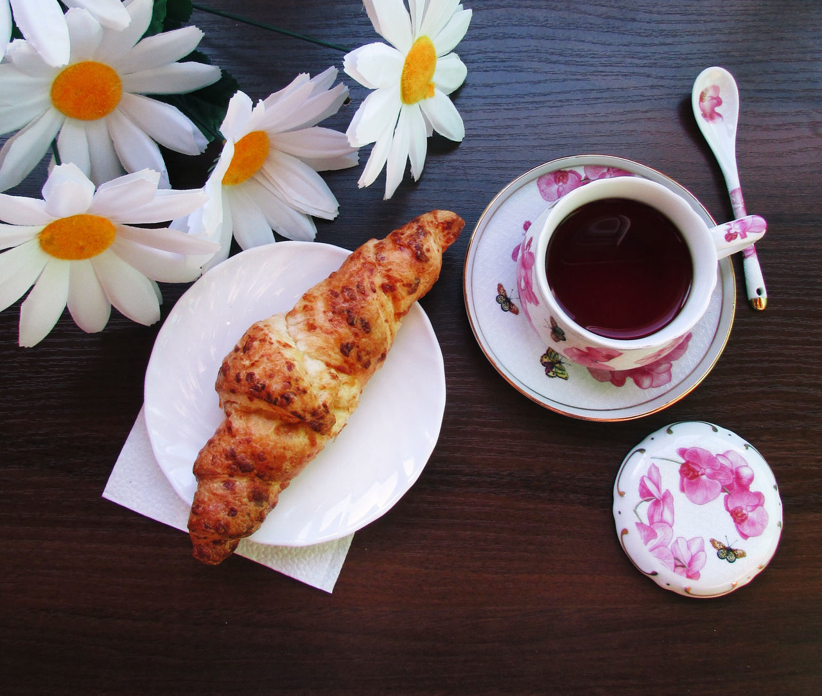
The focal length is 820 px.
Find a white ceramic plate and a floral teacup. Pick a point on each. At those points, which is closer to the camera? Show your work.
White ceramic plate: pixel (355, 449), depth ≈ 42.5 cm
Floral teacup: pixel (692, 295), depth ≈ 38.5 cm
Depths: 38.5 < 42.5
Answer: floral teacup
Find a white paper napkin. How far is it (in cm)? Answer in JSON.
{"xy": [172, 510], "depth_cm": 43.2}
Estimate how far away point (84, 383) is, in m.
0.447
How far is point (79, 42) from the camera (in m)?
0.338
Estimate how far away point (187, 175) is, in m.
0.452
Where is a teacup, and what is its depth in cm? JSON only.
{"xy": [623, 272], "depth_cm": 40.6}
